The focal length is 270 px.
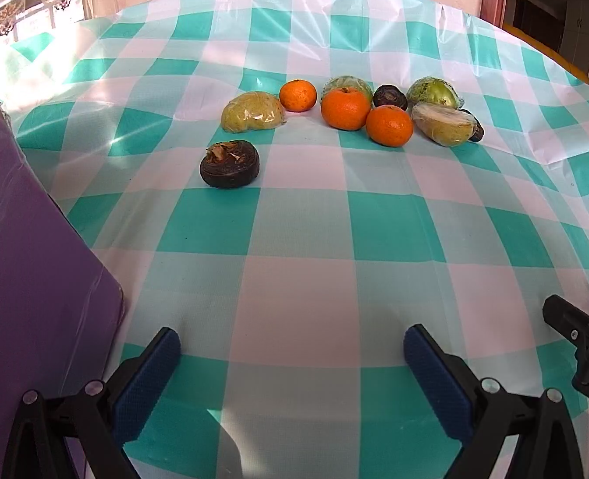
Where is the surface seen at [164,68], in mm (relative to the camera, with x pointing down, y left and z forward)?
(-201, 150, 241)

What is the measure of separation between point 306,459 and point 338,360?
0.151 ft

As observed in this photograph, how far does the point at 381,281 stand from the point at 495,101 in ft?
1.20

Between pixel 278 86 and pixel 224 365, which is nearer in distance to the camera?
pixel 224 365

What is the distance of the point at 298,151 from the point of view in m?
0.21

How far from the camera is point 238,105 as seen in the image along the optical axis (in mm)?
222

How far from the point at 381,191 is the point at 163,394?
0.18 metres

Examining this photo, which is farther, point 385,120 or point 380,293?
point 385,120

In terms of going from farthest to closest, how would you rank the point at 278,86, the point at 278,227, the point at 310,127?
the point at 278,86
the point at 310,127
the point at 278,227

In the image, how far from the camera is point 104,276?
0.339 feet

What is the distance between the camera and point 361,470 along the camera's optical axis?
0.247ft

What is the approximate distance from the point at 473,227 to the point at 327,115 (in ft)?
0.51

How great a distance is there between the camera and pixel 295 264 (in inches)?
5.51

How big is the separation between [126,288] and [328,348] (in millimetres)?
113

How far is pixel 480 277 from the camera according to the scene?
13.3 centimetres

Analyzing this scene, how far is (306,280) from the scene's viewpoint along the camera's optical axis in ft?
0.44

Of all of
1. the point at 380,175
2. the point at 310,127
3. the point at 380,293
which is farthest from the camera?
the point at 310,127

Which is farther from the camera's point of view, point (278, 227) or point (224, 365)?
point (278, 227)

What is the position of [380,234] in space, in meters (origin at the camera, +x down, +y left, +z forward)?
(-0.004, -0.051, 0.153)

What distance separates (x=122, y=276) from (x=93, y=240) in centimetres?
5.0

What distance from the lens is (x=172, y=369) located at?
9.6 centimetres

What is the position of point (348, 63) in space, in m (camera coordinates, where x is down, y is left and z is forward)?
(-0.244, -0.074, 0.312)

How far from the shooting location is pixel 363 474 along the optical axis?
7.4 centimetres
